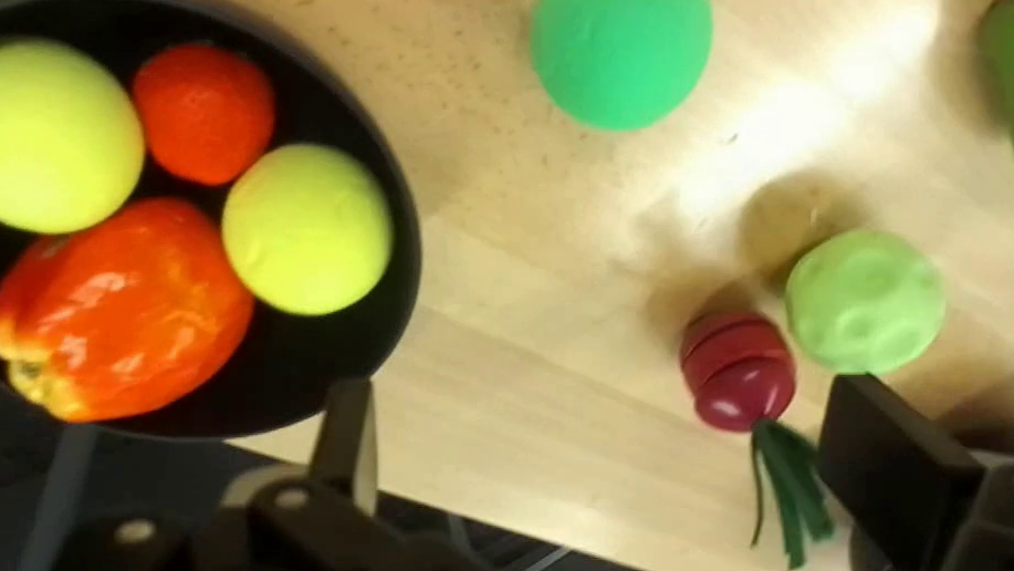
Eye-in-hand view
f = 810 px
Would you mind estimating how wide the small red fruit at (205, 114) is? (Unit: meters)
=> Maybe 0.044 m.
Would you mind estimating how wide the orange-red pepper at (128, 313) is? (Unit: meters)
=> Maybe 0.086 m.
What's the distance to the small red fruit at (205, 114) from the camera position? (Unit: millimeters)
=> 260 mm.
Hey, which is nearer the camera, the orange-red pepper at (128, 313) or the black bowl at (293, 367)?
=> The orange-red pepper is closest.
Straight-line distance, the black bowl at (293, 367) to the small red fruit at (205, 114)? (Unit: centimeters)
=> About 11.4 cm, straight-line.
